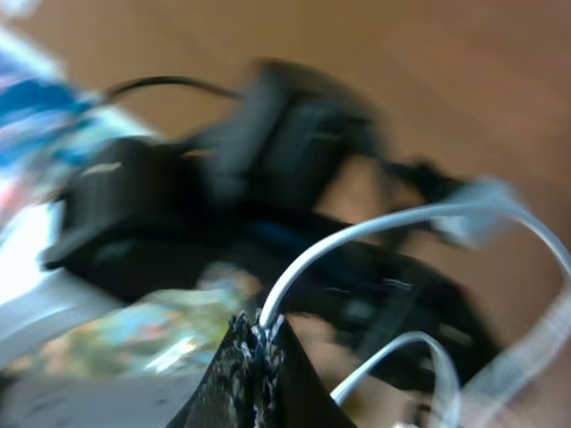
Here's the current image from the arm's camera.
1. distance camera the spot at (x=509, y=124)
About 0.543 m.
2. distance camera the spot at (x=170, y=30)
About 0.706 m.
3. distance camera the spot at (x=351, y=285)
About 0.226 m.
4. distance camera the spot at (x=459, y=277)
About 0.489 m.
